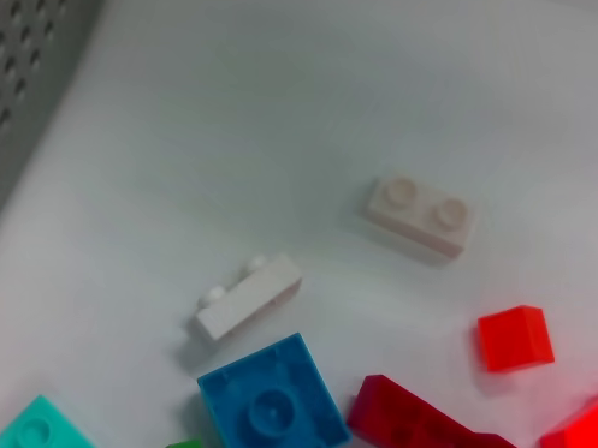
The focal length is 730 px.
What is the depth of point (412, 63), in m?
0.252
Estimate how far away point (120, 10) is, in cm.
25.7
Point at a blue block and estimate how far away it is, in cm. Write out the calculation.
Location: (273, 410)
Opposite edges: (220, 436), (325, 388)
Size in the image = sqrt((325 - 220)^2 + (436 - 388)^2) = 115 px
Physical size: about 3.1 cm
Distance = focal length * physical size / size in the image = 730 * 3.1 / 115 = 19.7 cm
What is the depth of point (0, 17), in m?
0.180
